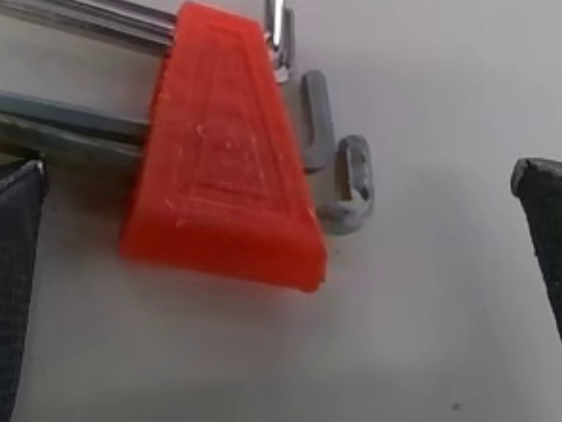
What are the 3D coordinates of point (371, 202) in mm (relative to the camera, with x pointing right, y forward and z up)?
(15, 128, 2)

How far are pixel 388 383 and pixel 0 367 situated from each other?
0.060m

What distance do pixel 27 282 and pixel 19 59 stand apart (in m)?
0.048

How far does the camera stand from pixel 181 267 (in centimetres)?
10.4

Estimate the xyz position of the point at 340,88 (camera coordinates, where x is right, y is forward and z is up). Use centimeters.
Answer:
(1.1, 14.0, 2.3)

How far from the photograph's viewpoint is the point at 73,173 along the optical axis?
0.110 meters

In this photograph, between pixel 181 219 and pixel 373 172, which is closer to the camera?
pixel 181 219

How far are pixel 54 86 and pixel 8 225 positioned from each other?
0.044m

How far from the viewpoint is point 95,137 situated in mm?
107

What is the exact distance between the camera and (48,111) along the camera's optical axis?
10.5 cm

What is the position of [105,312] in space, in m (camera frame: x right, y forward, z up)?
(-0.025, 0.105, -0.014)

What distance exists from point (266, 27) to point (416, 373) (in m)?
0.066

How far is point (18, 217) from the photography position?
0.270ft

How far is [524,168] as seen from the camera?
0.105 meters

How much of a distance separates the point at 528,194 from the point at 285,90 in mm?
47

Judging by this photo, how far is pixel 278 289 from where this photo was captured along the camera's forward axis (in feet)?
0.388

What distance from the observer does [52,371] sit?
0.097 metres

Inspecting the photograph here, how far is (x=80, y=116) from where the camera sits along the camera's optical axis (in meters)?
0.106
